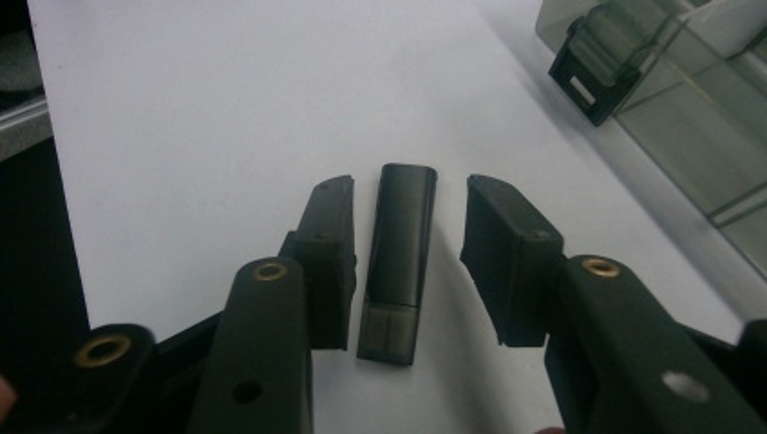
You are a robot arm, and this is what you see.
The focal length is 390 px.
Input: Which side of the black latch would you tap to send it away from the middle of the picture, left or right?
Output: left
Input: Does hugging the right side of the frame give more or less clearance from the black latch than hugging the left side?
Output: less
